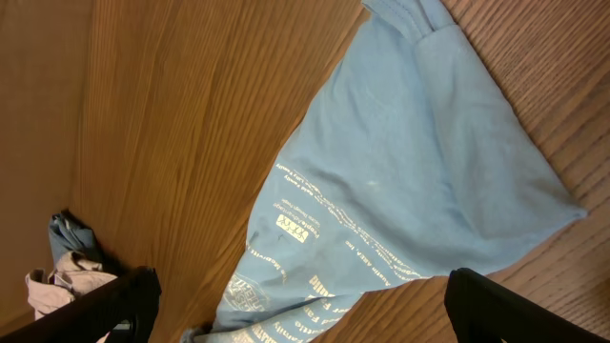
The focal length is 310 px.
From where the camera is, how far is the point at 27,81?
0.46 meters

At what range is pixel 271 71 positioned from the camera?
1.056 ft

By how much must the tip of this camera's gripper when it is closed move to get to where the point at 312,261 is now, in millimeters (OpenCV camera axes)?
(11, 66, 247)

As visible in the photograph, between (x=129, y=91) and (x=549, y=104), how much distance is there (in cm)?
50.1

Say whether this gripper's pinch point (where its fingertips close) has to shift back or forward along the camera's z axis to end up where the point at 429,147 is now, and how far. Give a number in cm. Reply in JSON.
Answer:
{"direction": "forward", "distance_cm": 16.4}

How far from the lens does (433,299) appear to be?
0.29 m

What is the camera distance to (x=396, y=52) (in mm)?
248

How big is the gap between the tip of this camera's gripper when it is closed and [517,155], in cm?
19.1

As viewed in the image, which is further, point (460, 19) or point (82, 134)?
point (82, 134)

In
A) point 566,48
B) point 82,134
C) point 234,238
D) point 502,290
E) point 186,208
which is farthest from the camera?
point 82,134

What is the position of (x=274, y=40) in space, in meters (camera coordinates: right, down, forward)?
(-0.027, -0.130, 0.310)

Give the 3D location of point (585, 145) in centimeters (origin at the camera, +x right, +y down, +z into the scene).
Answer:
(19.2, -1.6, 20.7)

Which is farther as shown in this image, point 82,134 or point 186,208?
point 82,134

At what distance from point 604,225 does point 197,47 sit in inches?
16.23

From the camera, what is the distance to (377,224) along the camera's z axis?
28.8 cm

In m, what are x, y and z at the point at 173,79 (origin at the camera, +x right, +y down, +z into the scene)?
(-0.169, -0.118, 0.403)

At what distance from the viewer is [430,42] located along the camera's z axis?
23.1 centimetres

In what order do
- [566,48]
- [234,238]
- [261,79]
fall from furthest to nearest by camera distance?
[234,238], [261,79], [566,48]

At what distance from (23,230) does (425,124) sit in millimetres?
804

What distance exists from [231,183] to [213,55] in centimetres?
15.5

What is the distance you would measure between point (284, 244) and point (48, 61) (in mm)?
453

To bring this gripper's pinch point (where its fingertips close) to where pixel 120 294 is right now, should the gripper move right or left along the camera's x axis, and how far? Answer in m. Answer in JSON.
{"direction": "left", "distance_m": 0.045}

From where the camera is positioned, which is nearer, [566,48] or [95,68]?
[566,48]

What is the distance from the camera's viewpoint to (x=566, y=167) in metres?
0.21

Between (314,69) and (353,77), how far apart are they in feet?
0.14

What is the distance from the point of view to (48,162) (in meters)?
0.58

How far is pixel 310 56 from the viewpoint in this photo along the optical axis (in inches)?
11.60
